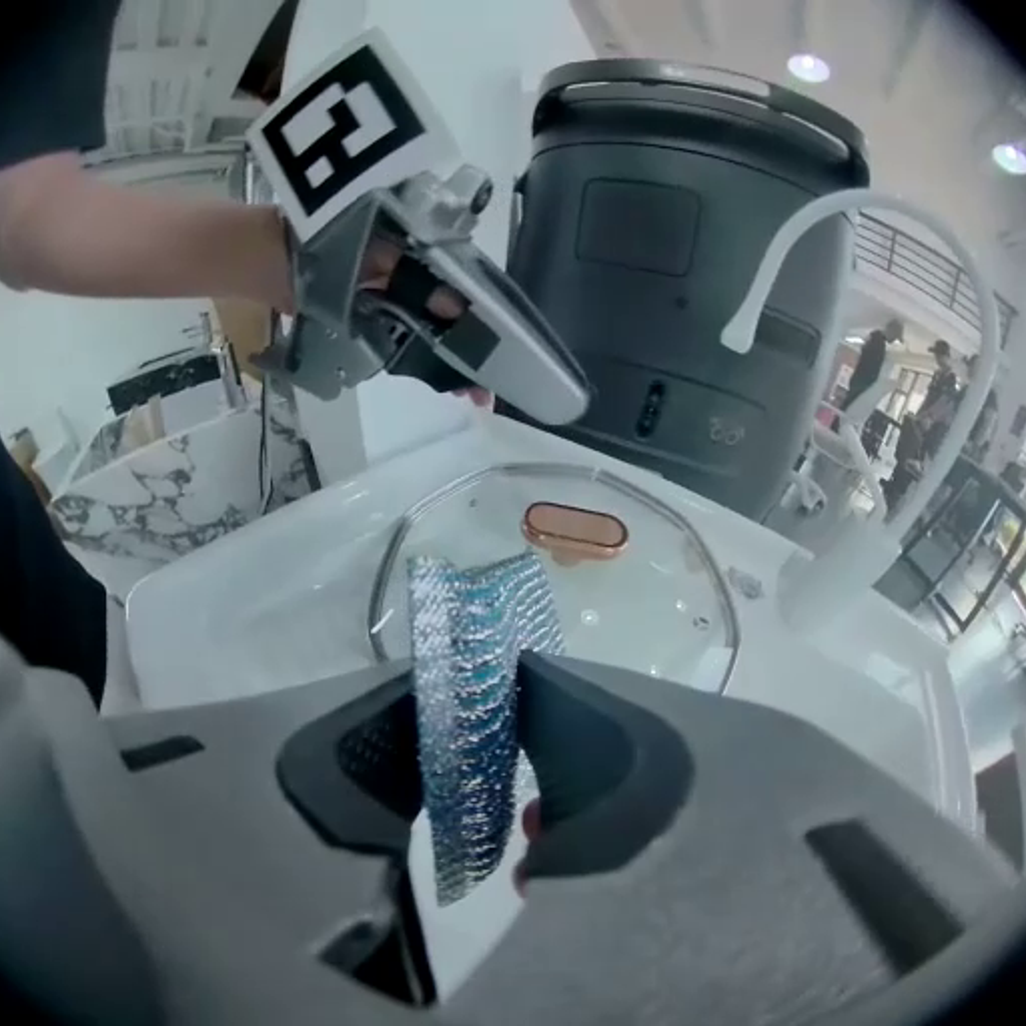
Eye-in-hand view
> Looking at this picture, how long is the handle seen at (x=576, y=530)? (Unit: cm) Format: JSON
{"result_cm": 6.9}
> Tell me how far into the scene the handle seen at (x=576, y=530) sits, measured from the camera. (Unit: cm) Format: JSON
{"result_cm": 19.6}
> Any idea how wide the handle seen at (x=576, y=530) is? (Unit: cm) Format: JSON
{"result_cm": 3.8}
